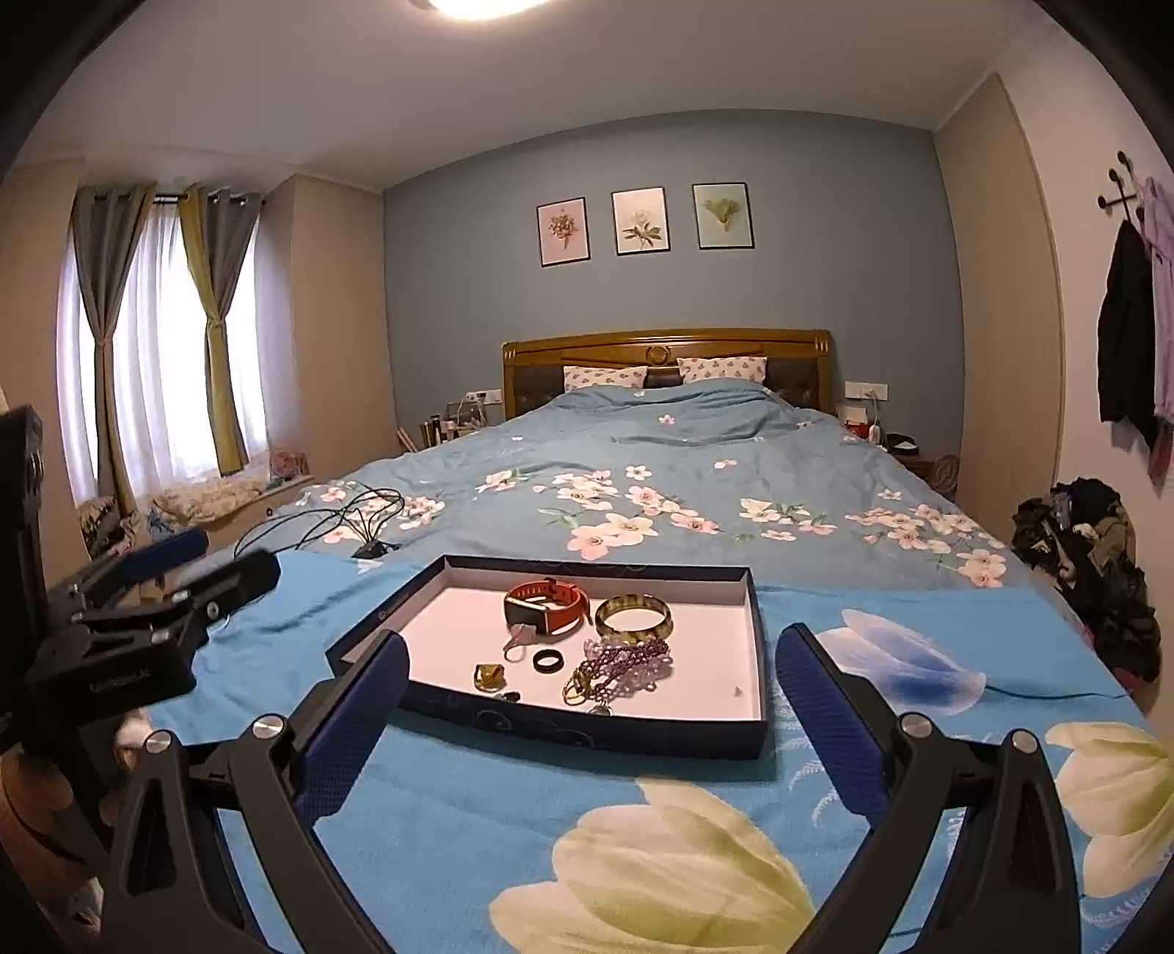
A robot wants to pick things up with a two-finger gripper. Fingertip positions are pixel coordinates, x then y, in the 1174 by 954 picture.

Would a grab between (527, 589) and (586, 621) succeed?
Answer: Yes

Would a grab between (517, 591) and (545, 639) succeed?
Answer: Yes

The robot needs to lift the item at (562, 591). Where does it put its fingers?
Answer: [[495, 617], [598, 602]]

